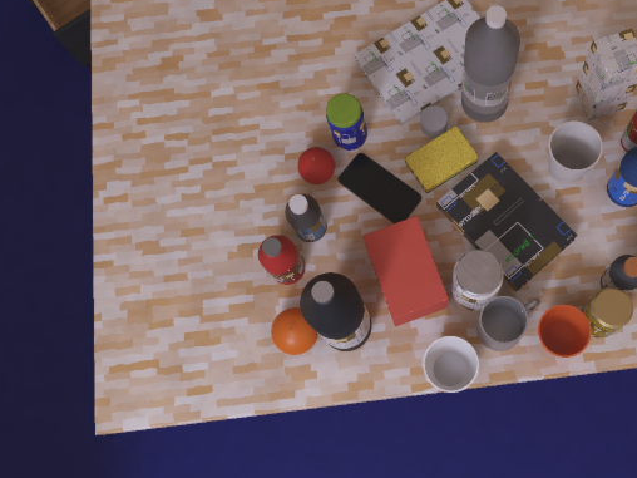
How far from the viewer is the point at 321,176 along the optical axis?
1.440 metres

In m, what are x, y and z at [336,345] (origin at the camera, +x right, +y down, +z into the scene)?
(0.031, 0.174, 1.334)

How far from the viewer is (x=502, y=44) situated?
4.020 feet

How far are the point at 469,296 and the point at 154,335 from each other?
55.9 centimetres

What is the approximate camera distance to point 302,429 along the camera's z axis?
208.2 cm

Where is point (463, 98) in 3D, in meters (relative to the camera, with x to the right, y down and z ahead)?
(0.263, -0.255, 1.447)

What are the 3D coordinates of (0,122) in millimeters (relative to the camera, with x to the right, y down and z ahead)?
(-907, -336, 2428)

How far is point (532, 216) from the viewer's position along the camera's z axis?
1.389m

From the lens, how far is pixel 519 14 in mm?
1521

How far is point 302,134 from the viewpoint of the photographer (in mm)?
1518

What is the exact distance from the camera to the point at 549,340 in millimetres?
1354

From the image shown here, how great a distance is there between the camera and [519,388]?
79.89 inches

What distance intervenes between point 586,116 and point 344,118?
0.454 metres

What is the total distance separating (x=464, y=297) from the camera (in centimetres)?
130.5
